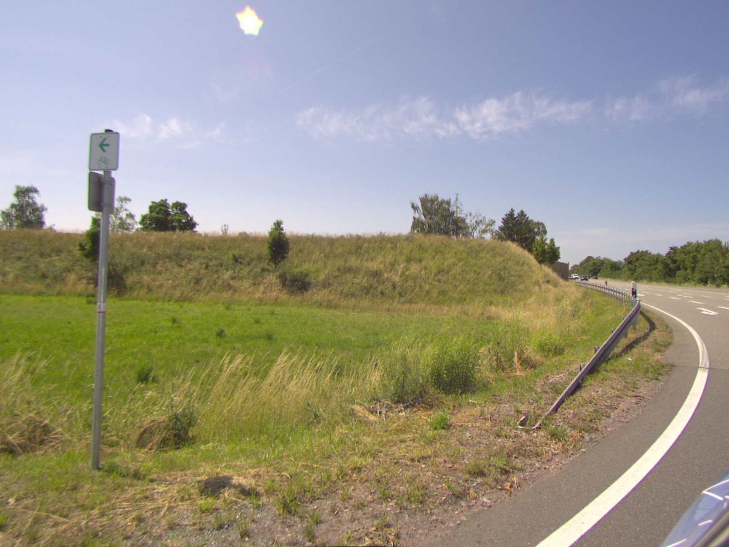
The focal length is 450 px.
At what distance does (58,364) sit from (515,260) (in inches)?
1932

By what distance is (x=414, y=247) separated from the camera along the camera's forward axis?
151 ft

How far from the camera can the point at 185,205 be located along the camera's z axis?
64.4m

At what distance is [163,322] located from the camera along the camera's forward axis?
22.3m

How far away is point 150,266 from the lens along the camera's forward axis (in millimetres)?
40882

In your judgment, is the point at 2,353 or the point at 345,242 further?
the point at 345,242

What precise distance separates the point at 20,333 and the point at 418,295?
28.6m

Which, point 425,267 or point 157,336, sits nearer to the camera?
point 157,336

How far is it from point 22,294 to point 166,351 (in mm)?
30089

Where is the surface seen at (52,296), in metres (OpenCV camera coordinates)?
(-25.40, 1.84, 36.25)

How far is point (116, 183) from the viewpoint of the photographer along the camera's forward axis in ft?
12.4

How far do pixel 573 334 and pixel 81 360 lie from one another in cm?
1448

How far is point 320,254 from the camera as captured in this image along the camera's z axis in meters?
43.9

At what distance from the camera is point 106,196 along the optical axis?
3629 millimetres

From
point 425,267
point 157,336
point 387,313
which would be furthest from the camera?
point 425,267

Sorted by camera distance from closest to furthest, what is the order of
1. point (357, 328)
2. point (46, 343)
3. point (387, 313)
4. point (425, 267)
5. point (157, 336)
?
point (46, 343), point (157, 336), point (357, 328), point (387, 313), point (425, 267)

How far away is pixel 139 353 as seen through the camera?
1557 cm

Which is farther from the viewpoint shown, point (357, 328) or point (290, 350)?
point (357, 328)

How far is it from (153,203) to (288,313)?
4052cm

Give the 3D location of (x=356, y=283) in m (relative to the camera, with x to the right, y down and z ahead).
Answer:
(-0.66, 0.86, 40.39)

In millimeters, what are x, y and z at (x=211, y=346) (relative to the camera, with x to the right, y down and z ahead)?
(-5839, 2682, 17166)

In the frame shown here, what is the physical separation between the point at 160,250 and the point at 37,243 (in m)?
12.0

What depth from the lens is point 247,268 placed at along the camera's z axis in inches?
1645
